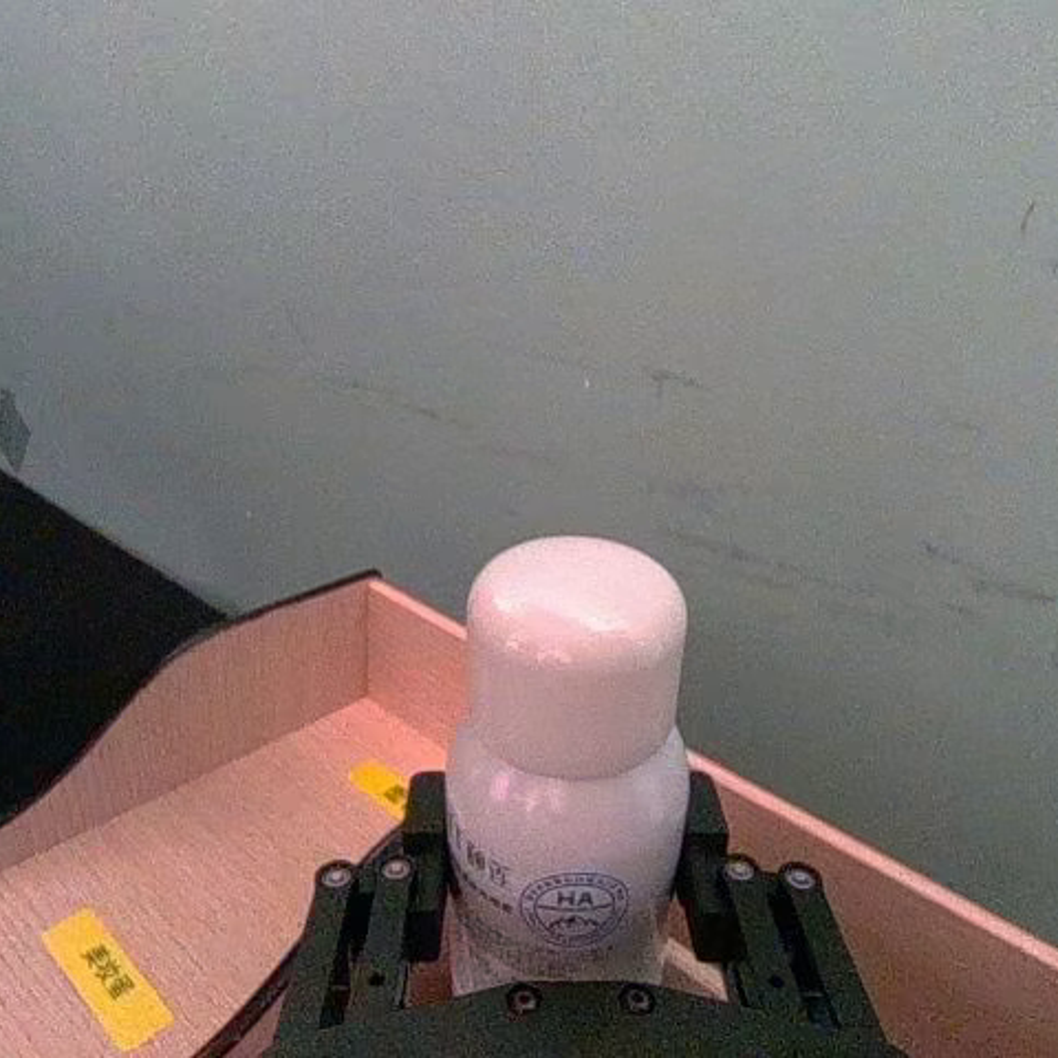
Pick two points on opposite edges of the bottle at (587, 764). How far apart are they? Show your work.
Real size ≈ 3.8 cm
Opposite edges: (448, 766), (686, 763)
Apparent size = √((686 − 448)² + (766 − 763)²) = 238 px
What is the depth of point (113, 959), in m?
0.24
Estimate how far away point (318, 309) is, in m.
0.44
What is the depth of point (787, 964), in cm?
12.8
